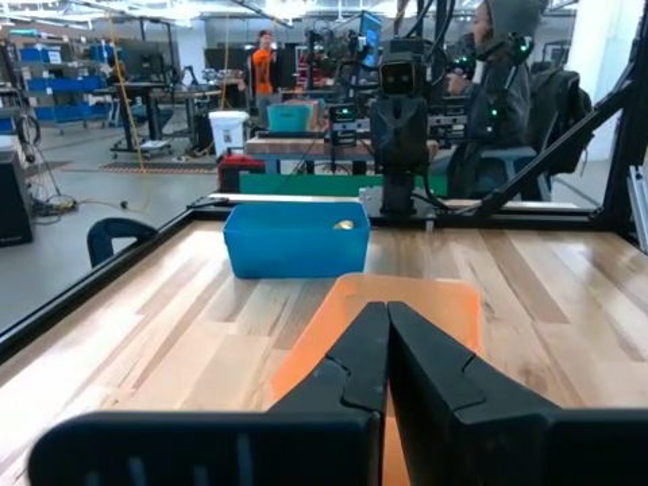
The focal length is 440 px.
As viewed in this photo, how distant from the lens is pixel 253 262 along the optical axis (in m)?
0.560

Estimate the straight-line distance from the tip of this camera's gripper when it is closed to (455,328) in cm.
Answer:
28.6

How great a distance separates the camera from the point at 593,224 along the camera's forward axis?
71.1 centimetres

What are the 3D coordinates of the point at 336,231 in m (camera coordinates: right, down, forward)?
(0.016, -0.014, 0.534)

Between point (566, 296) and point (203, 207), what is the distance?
2.025 ft

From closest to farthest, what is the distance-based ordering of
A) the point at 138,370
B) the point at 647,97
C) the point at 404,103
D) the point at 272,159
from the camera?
the point at 138,370 → the point at 404,103 → the point at 647,97 → the point at 272,159

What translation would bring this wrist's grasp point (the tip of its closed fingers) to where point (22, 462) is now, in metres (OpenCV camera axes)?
(-0.221, 0.129, 0.196)

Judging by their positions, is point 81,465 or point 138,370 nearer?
point 81,465

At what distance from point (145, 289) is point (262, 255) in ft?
0.488

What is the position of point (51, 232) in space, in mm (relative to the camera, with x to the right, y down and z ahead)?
(-2068, -77, 3427)

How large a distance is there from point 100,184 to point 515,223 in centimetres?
474.1

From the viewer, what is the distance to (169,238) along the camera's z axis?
2.351 ft

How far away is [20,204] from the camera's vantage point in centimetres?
316.5

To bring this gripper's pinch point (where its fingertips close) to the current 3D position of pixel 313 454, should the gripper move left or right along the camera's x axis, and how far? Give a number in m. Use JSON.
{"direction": "left", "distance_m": 0.017}

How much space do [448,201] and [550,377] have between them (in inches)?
19.93

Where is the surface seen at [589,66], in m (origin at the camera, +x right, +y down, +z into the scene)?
(2.806, -1.865, 4.442)

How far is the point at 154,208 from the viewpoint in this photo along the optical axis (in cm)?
377.6

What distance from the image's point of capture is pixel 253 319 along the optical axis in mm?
474

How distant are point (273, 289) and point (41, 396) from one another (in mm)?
251

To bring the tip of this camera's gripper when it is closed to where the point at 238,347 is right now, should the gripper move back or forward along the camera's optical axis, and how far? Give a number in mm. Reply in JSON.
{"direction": "forward", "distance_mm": 317}

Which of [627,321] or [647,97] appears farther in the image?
[647,97]

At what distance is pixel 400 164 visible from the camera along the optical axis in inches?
28.20

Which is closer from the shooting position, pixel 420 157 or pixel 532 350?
pixel 532 350

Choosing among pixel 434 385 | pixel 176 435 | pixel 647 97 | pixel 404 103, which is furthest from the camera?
pixel 647 97

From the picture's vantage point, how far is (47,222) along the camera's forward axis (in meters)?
3.665

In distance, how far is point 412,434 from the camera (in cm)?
8.0

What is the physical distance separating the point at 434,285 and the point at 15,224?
11.866 feet
